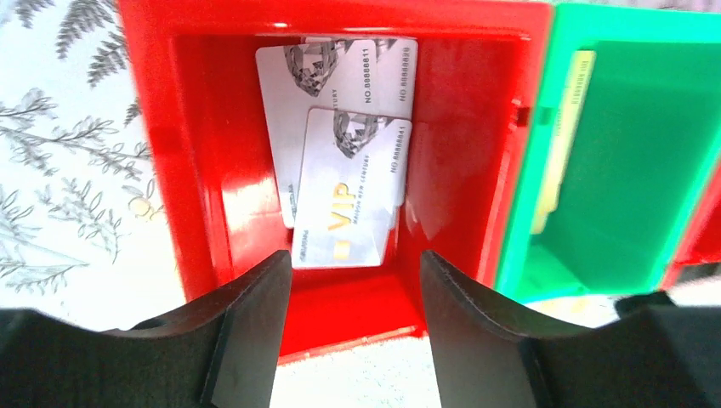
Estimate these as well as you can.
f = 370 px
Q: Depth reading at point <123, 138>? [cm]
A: 15.6 centimeters.
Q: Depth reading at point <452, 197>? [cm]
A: 15.9 centimeters.
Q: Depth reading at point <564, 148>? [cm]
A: 23.7 centimeters.
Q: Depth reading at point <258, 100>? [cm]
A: 16.2 centimeters.
